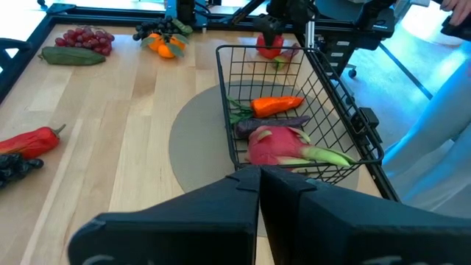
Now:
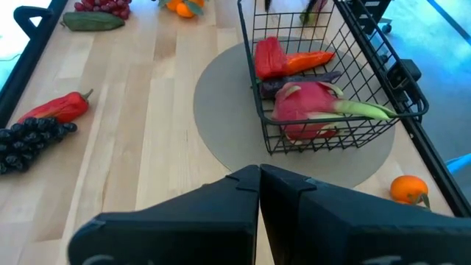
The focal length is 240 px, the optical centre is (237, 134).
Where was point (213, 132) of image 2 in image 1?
[187, 171]
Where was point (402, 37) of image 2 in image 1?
[365, 81]
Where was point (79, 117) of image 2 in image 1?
[47, 152]
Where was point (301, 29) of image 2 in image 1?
[274, 75]
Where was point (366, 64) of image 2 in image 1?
[333, 110]
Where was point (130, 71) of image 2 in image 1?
[107, 107]
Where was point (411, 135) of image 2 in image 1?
[374, 177]
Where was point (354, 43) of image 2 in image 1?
[321, 90]
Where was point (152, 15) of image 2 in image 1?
[134, 54]
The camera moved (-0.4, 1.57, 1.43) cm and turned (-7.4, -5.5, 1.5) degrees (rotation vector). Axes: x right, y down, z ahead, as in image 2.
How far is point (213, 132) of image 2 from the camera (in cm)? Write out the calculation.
Match in image 1: (187, 171)
Lens distortion: small
Corrected for the turn = (187, 171) rotated by (7.4, 5.5, -1.5) degrees = (212, 140)
Disparity in y = 140 − 132 = 8 px, too small to triangulate
Depth ≈ 41.6 cm
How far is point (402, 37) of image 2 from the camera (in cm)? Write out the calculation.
Match in image 1: (365, 81)
Lens distortion: small
Corrected for the turn = (365, 81) rotated by (7.4, 5.5, -1.5) degrees = (400, 39)
Disparity in x = 400 − 402 = -2 px, too small to triangulate
Depth ≈ 189.4 cm
